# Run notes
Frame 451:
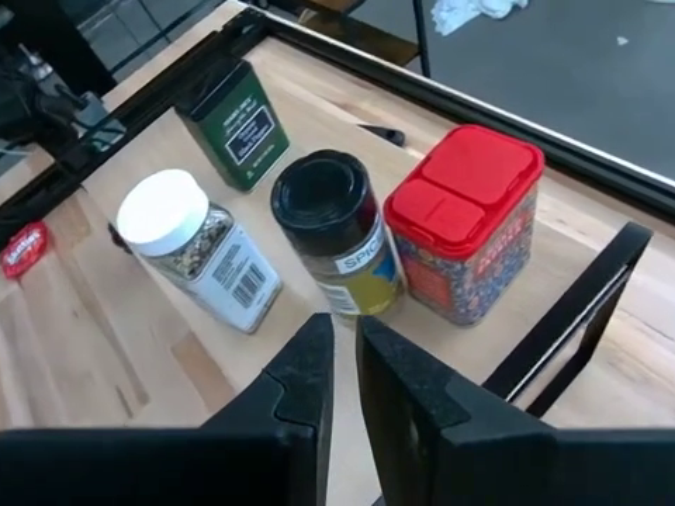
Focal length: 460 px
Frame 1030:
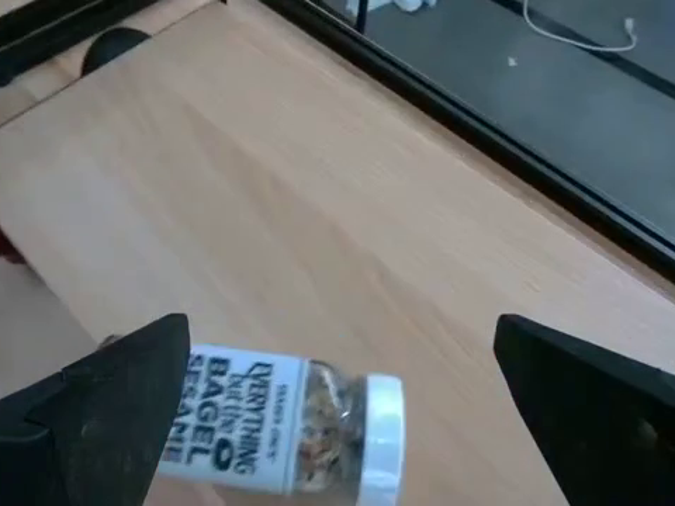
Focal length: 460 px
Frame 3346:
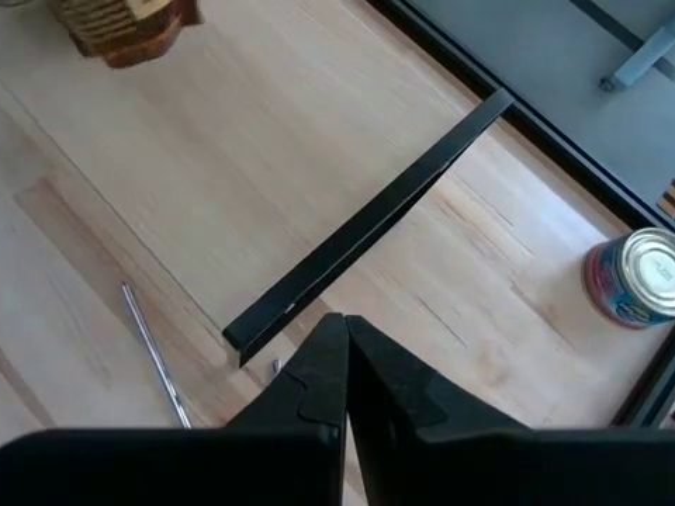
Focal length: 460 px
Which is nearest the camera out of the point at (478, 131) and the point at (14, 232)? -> The point at (478, 131)
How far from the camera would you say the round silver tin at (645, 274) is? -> ~40.3cm
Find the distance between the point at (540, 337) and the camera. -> ~41.5cm
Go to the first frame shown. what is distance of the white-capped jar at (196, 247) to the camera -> ~22.0cm
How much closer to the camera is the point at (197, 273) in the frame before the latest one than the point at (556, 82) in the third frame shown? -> 139.2cm
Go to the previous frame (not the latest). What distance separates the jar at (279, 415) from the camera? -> ~14.2cm
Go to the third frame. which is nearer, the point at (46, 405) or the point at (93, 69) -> The point at (93, 69)
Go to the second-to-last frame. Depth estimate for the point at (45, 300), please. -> ~34.9cm
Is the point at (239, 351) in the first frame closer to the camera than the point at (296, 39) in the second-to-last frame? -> Yep
